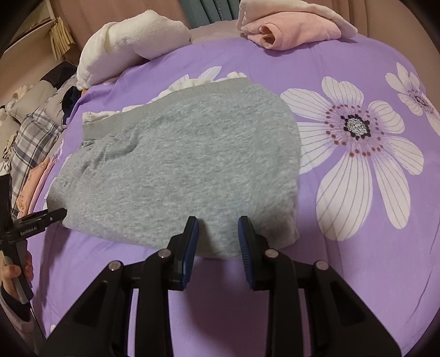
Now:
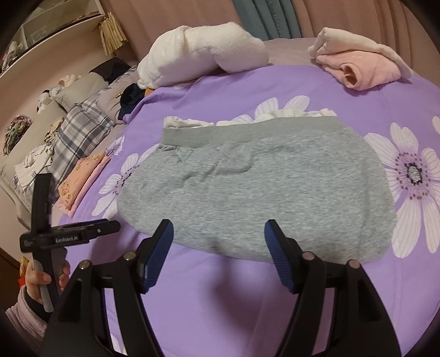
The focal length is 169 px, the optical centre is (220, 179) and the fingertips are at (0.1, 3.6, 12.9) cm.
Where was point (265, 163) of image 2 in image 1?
[149, 139]
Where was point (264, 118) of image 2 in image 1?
[162, 95]
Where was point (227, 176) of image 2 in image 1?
[114, 160]
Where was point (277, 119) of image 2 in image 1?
[174, 93]
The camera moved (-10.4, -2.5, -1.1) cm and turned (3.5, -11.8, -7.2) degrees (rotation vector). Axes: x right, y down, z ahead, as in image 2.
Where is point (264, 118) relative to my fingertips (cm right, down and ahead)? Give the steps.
Match in image 1: (162, 95)
Lens distortion: too large to triangulate
Depth: about 28.6 cm
Right of the camera: about 7.9 cm
Down from the camera: about -11.2 cm
From the fingertips = (right, down, depth) - fingertips = (7.9, -11.2, 28.6) - (0.1, 3.6, 12.9) = (7.8, -14.8, 15.7) cm
Is that point where the fingertips would close? no
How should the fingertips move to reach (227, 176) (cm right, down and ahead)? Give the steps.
Match in image 1: (114, 160)
Lens distortion: too large to triangulate
Depth: about 22.5 cm
Right of the camera = (x - centre x) * depth / focal length = (227 - 220) * 22.5 / 169 = 0.9 cm
Down from the camera = (y - centre y) * depth / focal length = (176 - 179) * 22.5 / 169 = -0.4 cm
From the fingertips = (right, down, depth) - fingertips = (0.9, -0.4, 22.5) - (0.1, 3.6, 12.9) = (0.8, -4.0, 9.6) cm
Is that point where the fingertips would close? no
